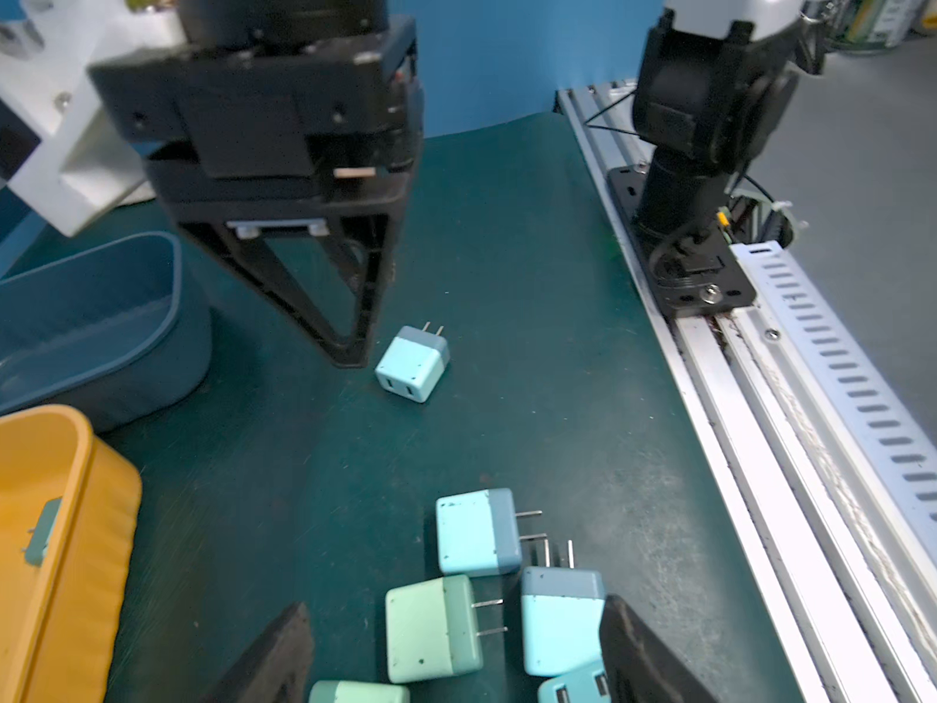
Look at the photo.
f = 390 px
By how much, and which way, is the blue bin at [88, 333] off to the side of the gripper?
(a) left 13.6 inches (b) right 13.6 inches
a
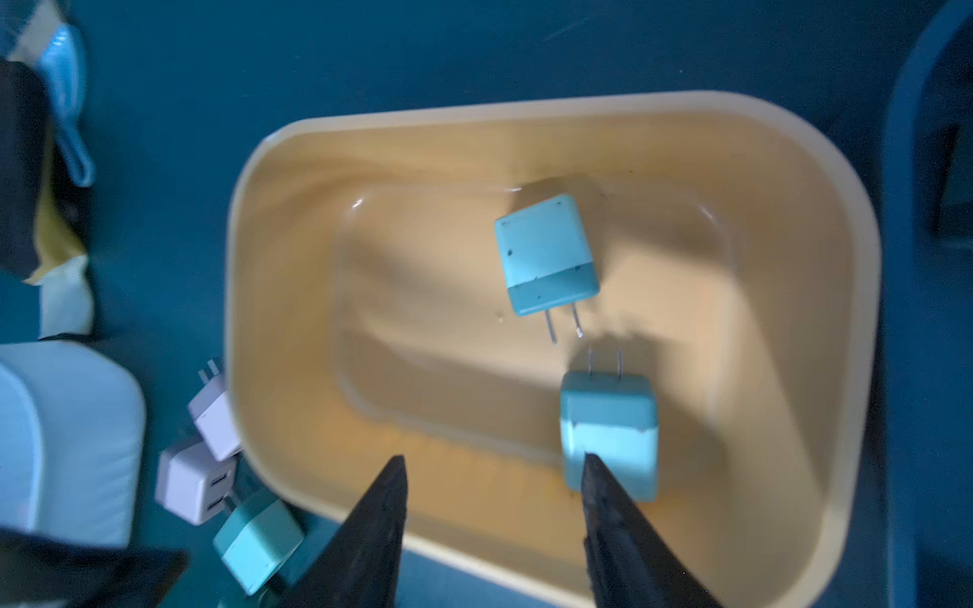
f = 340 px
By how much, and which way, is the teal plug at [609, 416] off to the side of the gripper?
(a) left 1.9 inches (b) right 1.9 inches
b
